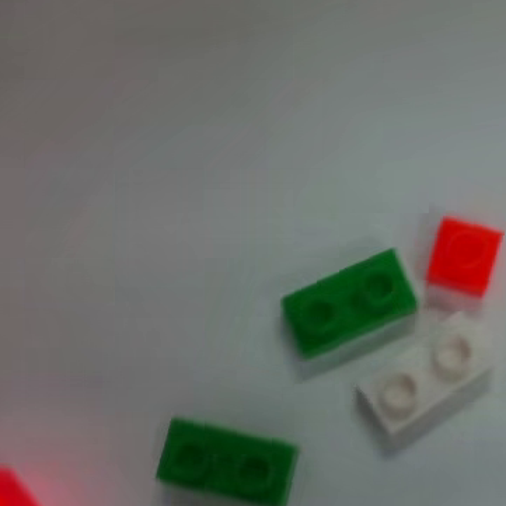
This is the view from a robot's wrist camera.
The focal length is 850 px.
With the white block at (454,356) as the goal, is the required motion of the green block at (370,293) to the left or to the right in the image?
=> right
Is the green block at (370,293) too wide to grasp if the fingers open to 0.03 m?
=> nope
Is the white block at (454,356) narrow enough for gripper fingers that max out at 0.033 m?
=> yep
